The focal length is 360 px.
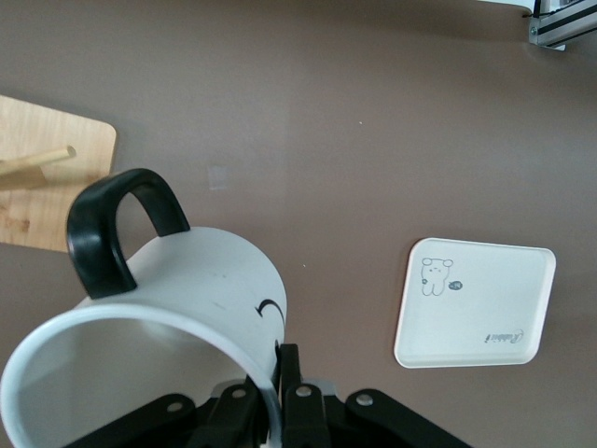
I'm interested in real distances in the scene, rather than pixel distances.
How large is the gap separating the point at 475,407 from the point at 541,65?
23.84 inches

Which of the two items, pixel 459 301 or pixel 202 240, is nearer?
pixel 202 240

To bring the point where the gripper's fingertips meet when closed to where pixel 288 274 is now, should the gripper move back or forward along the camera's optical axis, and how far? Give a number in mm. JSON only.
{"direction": "forward", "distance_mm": 355}

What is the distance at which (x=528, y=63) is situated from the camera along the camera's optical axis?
1.907 feet

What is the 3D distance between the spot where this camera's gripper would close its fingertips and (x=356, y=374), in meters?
0.46

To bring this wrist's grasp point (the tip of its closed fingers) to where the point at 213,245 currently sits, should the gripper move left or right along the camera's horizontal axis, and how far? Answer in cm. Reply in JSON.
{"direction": "left", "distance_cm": 2.7}

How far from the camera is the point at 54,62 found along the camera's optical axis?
0.40m

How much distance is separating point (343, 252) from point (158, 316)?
0.45 metres

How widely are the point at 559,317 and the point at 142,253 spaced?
0.80m

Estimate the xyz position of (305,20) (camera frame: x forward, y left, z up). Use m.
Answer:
(0.474, -0.005, 0.274)

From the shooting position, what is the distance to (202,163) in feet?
1.52

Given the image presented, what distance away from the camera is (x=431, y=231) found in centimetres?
57.7

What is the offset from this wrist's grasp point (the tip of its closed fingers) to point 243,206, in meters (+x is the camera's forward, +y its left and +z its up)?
(0.322, 0.067, 0.090)

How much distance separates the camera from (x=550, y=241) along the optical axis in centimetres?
65.2

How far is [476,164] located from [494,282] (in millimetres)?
210

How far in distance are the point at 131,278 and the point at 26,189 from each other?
1.200ft

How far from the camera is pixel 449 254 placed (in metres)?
0.59

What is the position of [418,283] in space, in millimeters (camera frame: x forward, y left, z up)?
(581, -188, -89)

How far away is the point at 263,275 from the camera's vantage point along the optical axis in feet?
0.51

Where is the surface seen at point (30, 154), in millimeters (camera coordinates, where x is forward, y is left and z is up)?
(401, 304, 82)

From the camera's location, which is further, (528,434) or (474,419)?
(528,434)

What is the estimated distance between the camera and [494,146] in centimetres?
58.7

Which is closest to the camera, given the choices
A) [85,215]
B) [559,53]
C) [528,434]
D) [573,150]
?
[85,215]

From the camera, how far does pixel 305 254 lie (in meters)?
0.52

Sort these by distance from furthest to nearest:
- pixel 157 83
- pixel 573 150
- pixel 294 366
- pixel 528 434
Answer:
pixel 528 434, pixel 573 150, pixel 157 83, pixel 294 366

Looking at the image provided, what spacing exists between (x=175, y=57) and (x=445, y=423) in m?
0.72

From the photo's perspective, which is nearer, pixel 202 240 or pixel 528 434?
pixel 202 240
